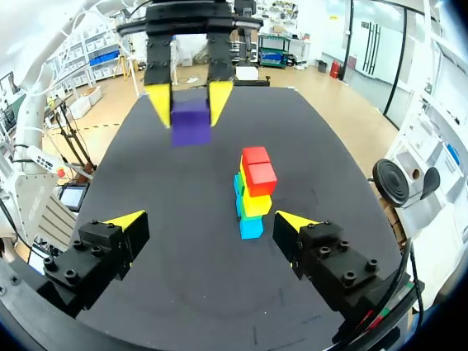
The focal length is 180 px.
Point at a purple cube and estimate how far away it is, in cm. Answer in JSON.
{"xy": [191, 115], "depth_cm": 13.5}
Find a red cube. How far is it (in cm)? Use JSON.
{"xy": [260, 175], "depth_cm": 20.3}
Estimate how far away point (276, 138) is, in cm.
44.2
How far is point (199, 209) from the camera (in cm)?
29.8
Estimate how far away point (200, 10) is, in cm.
11.3
